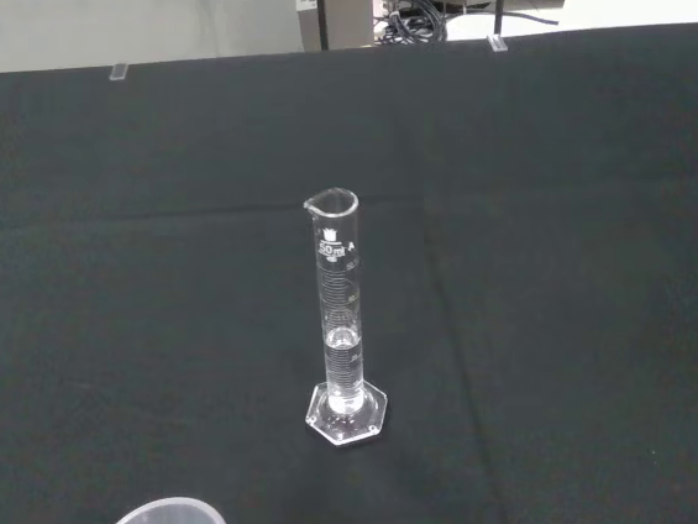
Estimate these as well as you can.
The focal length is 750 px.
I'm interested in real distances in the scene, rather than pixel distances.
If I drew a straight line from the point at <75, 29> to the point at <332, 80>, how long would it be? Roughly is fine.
132 cm.
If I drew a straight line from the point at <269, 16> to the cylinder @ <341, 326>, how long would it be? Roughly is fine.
175 cm.
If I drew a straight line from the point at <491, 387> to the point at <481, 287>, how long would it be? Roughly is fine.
11 cm.
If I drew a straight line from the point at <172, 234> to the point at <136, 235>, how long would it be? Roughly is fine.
3 cm.
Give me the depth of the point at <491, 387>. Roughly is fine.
58 cm.
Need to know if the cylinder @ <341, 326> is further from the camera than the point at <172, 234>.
No.
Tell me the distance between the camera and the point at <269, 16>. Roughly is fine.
208 cm.
